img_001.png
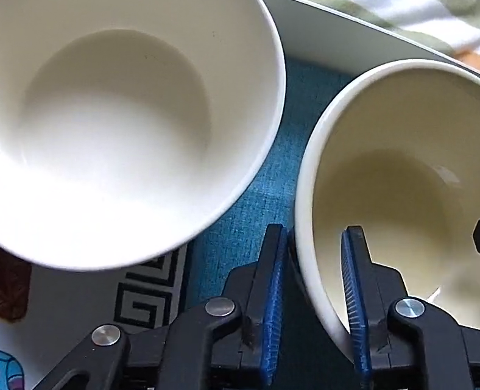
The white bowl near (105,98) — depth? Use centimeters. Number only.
13.4
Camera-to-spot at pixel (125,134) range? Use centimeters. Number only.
13.6
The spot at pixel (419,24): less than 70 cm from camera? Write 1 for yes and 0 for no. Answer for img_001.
1
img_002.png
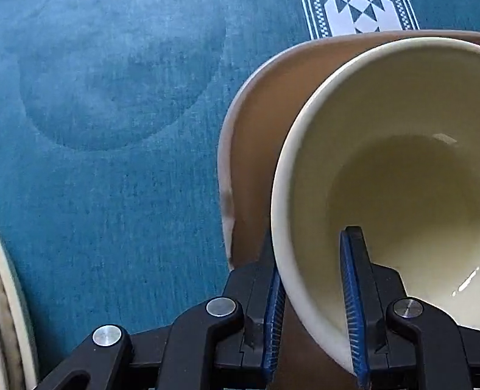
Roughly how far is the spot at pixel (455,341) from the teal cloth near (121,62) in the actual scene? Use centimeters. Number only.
19.2
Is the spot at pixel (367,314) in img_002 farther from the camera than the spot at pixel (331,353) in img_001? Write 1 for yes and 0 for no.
0
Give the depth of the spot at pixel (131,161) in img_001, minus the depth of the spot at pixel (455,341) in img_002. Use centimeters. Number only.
7.4
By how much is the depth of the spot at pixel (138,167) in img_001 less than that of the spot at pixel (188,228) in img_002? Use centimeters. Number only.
3.5
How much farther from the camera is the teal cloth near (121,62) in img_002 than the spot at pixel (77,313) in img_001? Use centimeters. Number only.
5.9
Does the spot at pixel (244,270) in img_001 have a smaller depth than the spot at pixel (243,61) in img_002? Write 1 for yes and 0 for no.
1
